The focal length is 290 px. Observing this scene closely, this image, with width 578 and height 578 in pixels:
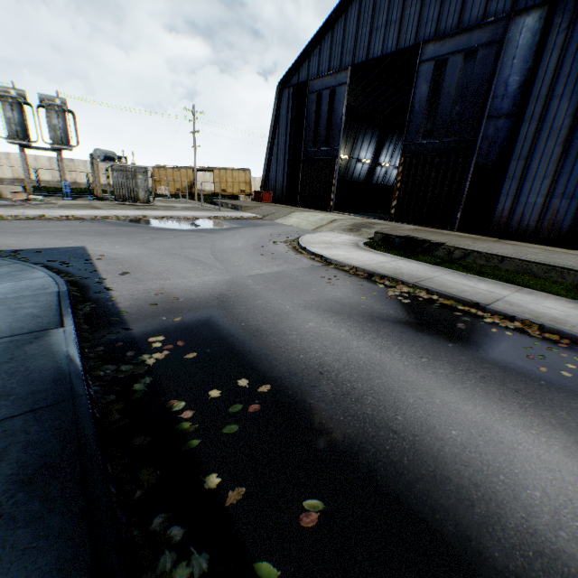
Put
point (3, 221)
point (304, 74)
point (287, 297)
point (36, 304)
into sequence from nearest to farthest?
point (36, 304) < point (287, 297) < point (3, 221) < point (304, 74)

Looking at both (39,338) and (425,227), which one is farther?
(425,227)

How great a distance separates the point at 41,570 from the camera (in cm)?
172

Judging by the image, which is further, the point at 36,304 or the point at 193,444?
the point at 36,304

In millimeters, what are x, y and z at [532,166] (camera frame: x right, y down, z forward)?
(12133, -6100, 14406)

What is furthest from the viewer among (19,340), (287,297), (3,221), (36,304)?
(3,221)

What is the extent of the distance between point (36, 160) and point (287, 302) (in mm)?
44333

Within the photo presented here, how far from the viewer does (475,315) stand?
21.9 feet

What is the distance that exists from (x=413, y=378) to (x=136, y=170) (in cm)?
2420

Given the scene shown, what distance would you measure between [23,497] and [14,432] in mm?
773

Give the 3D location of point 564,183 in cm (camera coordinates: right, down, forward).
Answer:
(1297, -495, 1359)

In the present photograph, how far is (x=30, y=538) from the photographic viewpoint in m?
1.86

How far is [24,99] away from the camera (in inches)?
787

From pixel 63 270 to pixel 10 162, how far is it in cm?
3978

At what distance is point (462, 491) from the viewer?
2602 mm

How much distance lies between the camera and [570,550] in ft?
7.28

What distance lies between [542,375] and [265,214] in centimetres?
2061

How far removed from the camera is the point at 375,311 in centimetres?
647

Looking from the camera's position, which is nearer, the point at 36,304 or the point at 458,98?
the point at 36,304

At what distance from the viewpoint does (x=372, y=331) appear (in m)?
5.48

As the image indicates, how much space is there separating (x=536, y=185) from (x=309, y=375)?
1709 centimetres

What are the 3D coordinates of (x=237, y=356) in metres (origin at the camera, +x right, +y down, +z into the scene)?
(-0.78, 1.02, 4.36)

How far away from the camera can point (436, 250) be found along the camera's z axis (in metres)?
12.5
